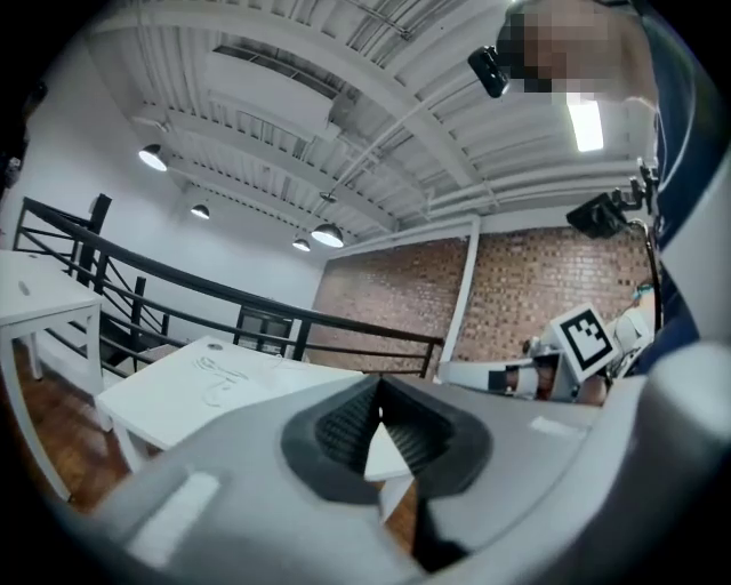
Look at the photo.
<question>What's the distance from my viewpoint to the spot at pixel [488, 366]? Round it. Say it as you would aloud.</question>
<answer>fourteen centimetres</answer>
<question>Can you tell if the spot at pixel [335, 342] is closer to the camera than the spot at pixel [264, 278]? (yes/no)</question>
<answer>yes</answer>
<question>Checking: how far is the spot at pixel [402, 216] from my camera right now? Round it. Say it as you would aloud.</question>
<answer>three hundred twelve centimetres</answer>
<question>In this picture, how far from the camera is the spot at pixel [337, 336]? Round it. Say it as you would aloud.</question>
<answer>three hundred eighty-two centimetres</answer>
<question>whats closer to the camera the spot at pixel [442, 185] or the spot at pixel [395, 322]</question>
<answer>the spot at pixel [442, 185]</answer>
